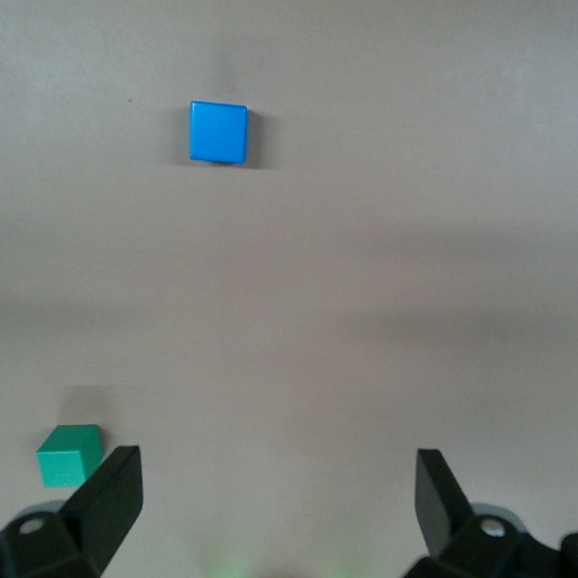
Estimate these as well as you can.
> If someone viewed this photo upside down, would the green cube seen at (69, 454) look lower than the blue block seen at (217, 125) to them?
no
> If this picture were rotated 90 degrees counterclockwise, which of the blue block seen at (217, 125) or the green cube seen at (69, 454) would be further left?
the blue block
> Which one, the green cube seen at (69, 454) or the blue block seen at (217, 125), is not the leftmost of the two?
the blue block
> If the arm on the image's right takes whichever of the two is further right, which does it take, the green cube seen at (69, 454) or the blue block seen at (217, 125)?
the blue block
